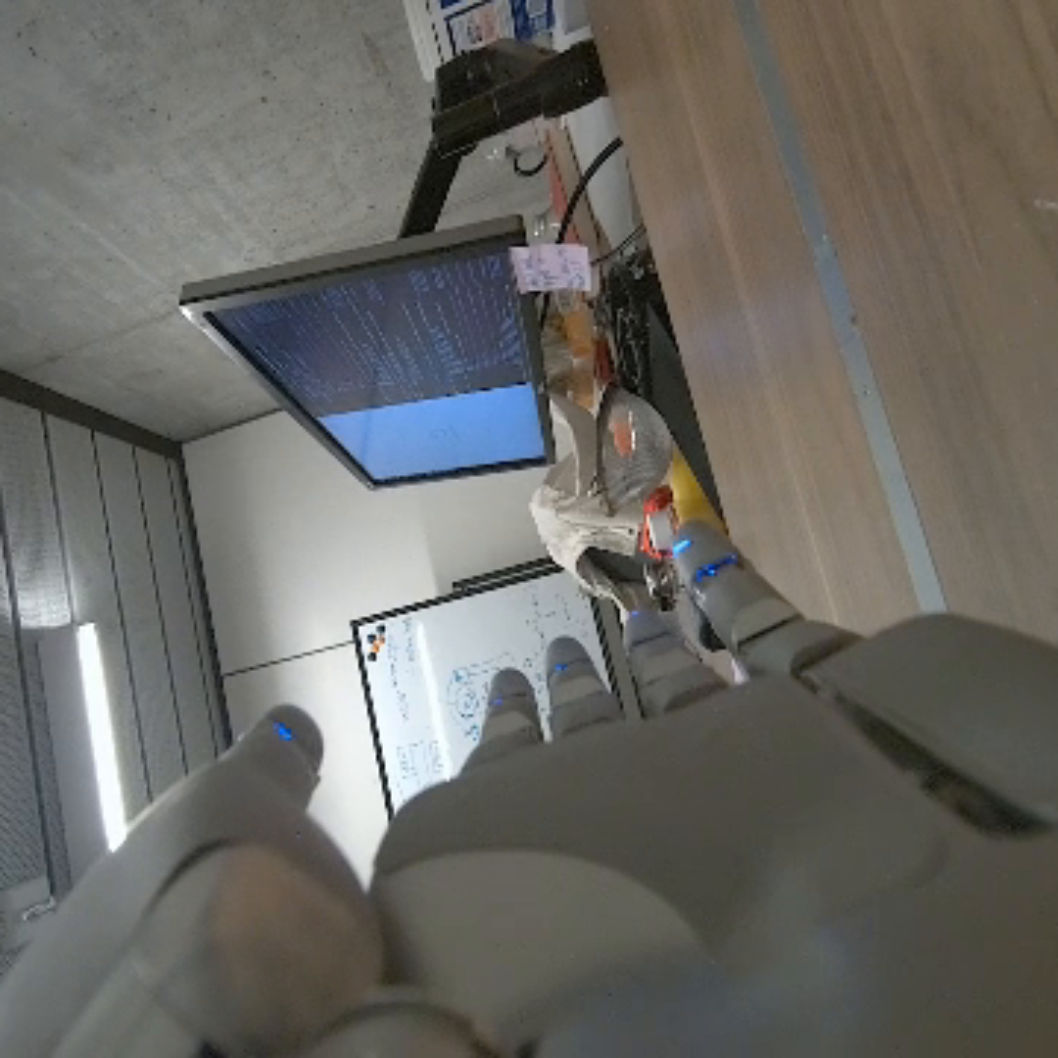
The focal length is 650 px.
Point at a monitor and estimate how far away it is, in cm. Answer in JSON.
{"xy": [380, 336], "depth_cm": 78.4}
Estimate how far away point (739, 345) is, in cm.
37.4
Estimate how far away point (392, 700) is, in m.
2.13
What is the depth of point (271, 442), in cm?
257.2
